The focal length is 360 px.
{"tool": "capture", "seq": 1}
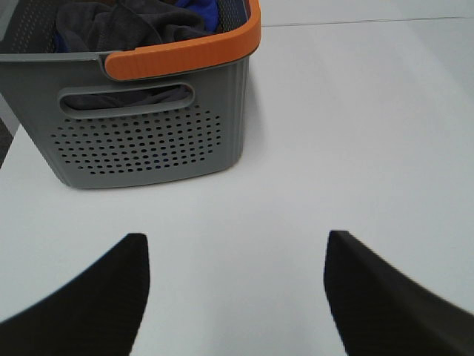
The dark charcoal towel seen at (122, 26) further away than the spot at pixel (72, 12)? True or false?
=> False.
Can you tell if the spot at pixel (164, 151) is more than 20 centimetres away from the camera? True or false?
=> True.
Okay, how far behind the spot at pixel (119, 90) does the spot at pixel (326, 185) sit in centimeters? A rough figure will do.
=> About 13 centimetres.
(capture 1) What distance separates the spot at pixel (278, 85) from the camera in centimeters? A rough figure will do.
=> About 58 centimetres.
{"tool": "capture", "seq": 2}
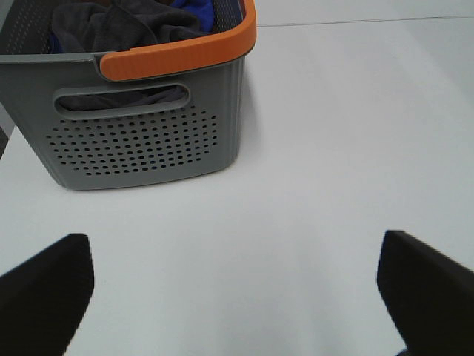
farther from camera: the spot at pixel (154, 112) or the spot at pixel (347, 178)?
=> The spot at pixel (347, 178).
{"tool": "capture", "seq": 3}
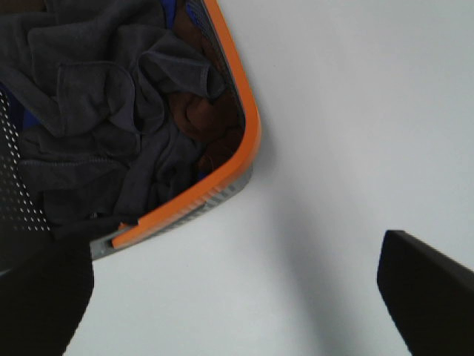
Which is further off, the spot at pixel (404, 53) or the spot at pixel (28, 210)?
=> The spot at pixel (404, 53).
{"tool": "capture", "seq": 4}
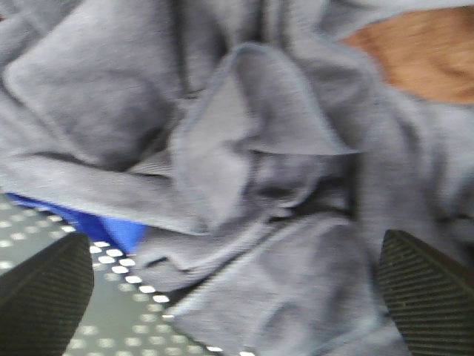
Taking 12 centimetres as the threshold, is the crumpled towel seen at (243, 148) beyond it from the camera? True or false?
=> True.
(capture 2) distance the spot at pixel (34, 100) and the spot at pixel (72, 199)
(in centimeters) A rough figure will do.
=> About 15 centimetres.
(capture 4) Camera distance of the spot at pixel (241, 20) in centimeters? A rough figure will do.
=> About 19 centimetres.
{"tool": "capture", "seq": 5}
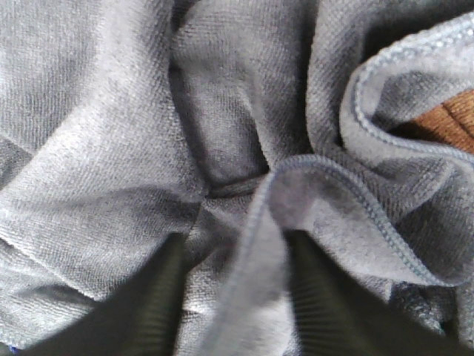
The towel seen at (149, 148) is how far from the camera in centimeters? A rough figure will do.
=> About 14 centimetres.
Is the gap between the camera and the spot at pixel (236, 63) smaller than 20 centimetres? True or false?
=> True.
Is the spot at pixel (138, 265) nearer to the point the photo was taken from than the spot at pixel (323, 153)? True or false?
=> False.
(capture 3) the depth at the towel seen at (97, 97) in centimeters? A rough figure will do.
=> About 39 centimetres.
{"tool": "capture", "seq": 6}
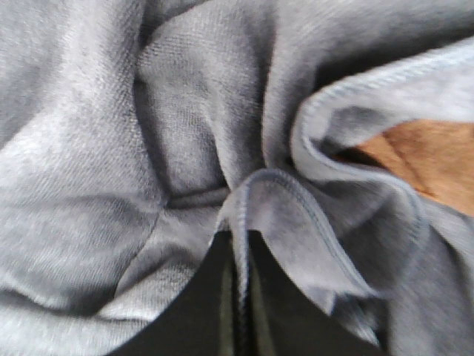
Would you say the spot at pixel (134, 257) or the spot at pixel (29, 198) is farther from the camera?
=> The spot at pixel (134, 257).
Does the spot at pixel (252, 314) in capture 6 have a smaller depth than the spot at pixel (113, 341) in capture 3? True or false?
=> True.
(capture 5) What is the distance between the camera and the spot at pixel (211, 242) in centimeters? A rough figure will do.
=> About 18 centimetres.
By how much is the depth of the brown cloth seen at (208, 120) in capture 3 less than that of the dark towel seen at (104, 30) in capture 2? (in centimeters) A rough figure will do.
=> 8 centimetres.
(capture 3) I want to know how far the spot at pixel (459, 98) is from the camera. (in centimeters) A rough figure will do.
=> About 45 centimetres.
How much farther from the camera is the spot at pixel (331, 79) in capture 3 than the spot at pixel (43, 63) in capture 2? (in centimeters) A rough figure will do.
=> 18 centimetres.
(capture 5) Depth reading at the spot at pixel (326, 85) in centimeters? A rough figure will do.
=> About 11 centimetres.
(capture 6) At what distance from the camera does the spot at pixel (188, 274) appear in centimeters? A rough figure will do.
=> About 17 centimetres.
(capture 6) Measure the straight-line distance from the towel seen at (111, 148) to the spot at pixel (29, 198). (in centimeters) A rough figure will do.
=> About 4 centimetres.
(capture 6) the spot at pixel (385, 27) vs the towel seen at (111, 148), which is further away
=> The towel seen at (111, 148).
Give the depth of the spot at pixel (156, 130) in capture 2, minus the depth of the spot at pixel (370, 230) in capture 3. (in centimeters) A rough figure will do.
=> -6 centimetres.
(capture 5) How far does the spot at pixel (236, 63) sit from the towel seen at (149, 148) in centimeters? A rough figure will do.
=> About 5 centimetres.
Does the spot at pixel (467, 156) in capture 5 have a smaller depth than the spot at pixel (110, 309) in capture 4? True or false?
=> True.
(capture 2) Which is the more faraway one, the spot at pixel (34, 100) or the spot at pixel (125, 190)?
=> The spot at pixel (125, 190).
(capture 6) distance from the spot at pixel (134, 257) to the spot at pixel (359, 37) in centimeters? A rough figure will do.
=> About 15 centimetres.
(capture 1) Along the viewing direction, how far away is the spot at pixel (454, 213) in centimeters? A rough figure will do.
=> About 42 centimetres.
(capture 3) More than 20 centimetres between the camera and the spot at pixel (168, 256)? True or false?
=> True.
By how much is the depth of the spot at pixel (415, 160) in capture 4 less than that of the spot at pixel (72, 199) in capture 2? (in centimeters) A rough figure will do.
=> 25 centimetres.
